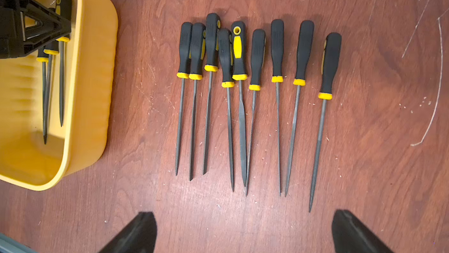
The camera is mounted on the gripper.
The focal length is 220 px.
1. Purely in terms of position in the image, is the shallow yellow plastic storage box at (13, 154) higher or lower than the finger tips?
higher
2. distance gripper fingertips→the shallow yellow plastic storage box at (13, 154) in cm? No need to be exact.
38 centimeters
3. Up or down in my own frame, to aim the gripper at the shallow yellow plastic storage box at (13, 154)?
down
